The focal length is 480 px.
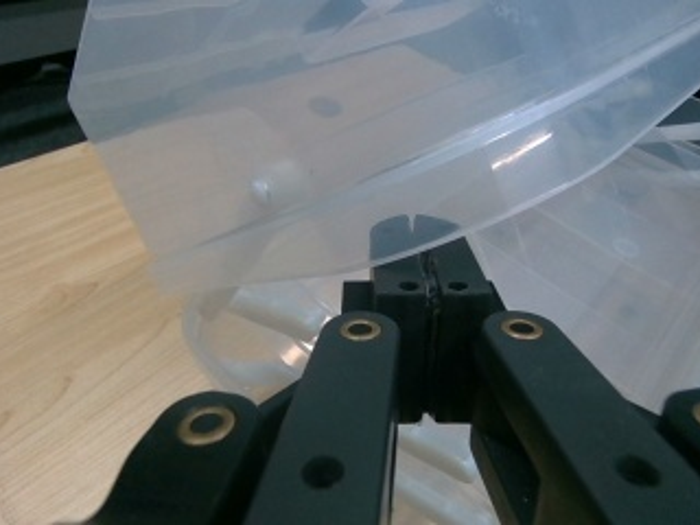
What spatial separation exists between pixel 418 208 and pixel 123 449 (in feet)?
0.80

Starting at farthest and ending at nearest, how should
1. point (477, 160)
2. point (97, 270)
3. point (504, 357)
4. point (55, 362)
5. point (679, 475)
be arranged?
1. point (97, 270)
2. point (55, 362)
3. point (477, 160)
4. point (504, 357)
5. point (679, 475)

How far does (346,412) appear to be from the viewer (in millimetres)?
60

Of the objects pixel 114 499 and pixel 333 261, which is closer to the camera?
pixel 114 499

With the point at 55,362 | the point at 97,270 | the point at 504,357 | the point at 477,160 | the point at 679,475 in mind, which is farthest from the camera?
the point at 97,270

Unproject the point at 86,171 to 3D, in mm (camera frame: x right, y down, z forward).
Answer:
(-236, -82, 438)

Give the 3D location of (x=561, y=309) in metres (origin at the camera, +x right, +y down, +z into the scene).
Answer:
(0.158, 0.035, 0.346)

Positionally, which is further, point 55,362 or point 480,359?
point 55,362

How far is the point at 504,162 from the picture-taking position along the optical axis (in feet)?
0.32

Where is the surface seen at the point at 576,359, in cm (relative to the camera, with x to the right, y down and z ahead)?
(3.3, 1.4, 6.8)

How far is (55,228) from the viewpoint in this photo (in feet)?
1.26

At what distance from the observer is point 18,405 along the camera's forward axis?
28.1cm

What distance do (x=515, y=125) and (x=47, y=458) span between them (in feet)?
0.95

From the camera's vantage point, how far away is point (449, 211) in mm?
99

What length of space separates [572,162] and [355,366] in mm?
66

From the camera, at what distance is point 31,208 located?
0.40 metres

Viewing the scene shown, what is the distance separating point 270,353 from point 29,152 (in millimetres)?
1613

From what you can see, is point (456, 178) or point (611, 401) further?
point (456, 178)

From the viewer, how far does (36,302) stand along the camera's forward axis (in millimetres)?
332

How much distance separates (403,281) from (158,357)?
25.9 centimetres

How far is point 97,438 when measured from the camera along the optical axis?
27.0cm

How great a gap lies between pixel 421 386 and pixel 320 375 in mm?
29

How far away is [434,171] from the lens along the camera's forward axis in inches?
3.91
